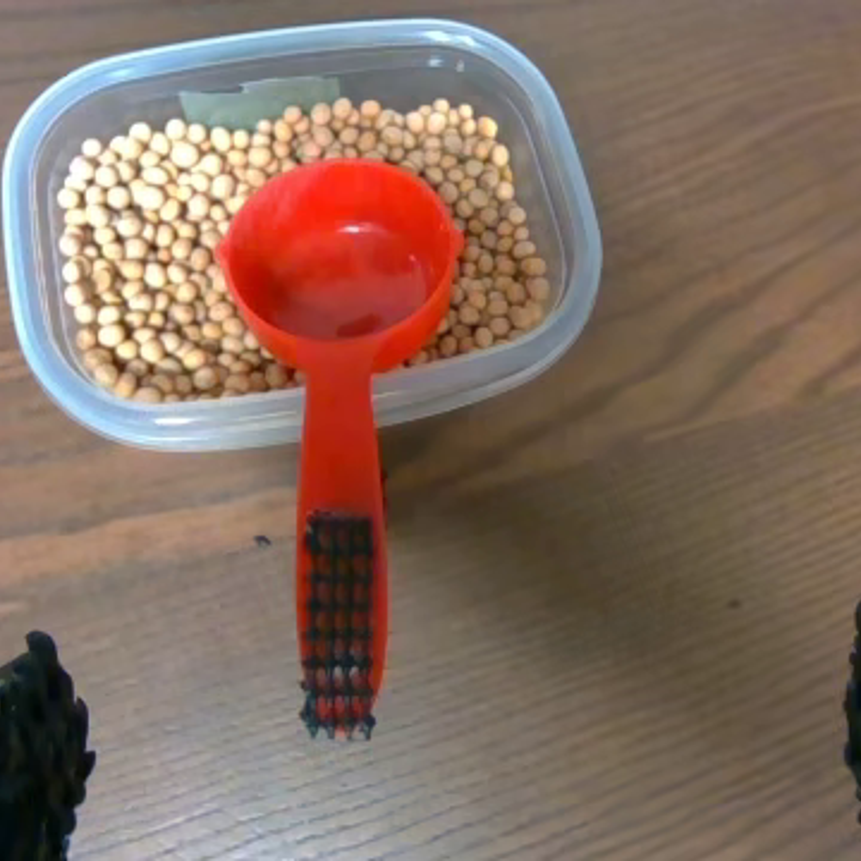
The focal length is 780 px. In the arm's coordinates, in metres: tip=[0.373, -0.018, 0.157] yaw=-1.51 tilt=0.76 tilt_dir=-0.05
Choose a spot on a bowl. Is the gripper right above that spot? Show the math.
Bowl: at (405, 63)
Going straight down, the gripper lands at: (390, 695)
Offset right in the picture ≈ -0.004 m
Offset up in the picture ≈ 0.185 m
Picture right, in the arm's axes = (cos(yaw), sin(yaw)) = (cos(-1.51), sin(-1.51)) = (0.061, -0.998)
Picture up, in the arm's axes = (-sin(yaw), cos(yaw)) = (0.998, 0.061)
Move = offset right × picture right + offset up × picture up = -0.004 × (0.061, -0.998) + 0.185 × (0.998, 0.061) = (0.184, 0.015) m
Target = tip + move = (0.373, -0.018) + (0.184, 0.015) = (0.557, -0.003) m
Distance to move = √(0.184² + 0.015²) = 0.185 m
Lined up (within 0.02 m)? 0.185 ≥ 0.02, so no
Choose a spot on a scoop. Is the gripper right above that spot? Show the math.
Scoop: at (340, 249)
Going straight down, the gripper lands at: (390, 695)
Offset right in the picture ≈ -0.021 m
Offset up in the picture ≈ 0.131 m
Picture right, in the arm's axes = (cos(yaw), sin(yaw)) = (cos(-1.51), sin(-1.51)) = (0.061, -0.998)
Picture up, in the arm's axes = (-sin(yaw), cos(yaw)) = (0.998, 0.061)
Move = offset right × picture right + offset up × picture up = -0.021 × (0.061, -0.998) + 0.131 × (0.998, 0.061) = (0.129, 0.029) m
Target = tip + move = (0.373, -0.018) + (0.129, 0.029) = (0.502, 0.011) m
Distance to move = √(0.129² + 0.029²) = 0.132 m
Lined up (within 0.02 m)? 0.132 ≥ 0.02, so no
